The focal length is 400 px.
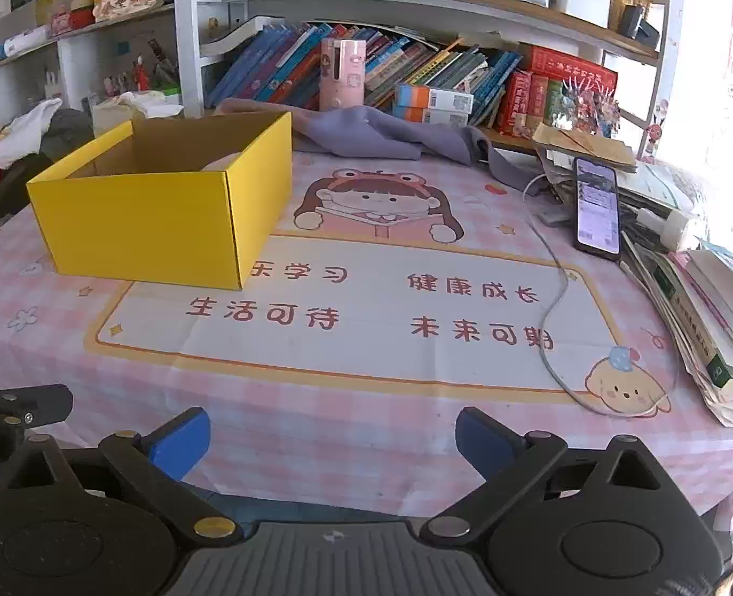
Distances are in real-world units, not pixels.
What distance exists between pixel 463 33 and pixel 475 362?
0.73 m

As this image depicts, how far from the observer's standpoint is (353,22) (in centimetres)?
66.5

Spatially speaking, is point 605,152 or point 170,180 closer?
point 170,180

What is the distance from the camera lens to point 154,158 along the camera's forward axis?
482 mm

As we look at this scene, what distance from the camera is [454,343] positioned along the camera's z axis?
0.33 meters

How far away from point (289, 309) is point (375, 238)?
150 mm

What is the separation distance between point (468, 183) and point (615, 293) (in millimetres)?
299

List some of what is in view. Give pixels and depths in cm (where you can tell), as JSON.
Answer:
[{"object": "black smartphone", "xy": [597, 207], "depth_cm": 49.7}, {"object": "white charging cable", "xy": [553, 303]}]

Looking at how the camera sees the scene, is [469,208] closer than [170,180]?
No

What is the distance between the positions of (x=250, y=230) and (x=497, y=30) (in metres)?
0.82

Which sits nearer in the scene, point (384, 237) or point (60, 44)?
point (384, 237)

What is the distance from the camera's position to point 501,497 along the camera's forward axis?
6.4 centimetres

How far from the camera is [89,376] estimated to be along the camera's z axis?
0.890ft

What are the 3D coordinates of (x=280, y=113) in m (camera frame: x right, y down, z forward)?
(-0.102, -0.228, 0.446)

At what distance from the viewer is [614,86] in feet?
2.18

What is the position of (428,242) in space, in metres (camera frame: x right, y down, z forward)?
(0.072, -0.064, 0.455)

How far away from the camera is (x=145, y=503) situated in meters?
0.06

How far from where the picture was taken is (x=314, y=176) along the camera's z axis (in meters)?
0.58
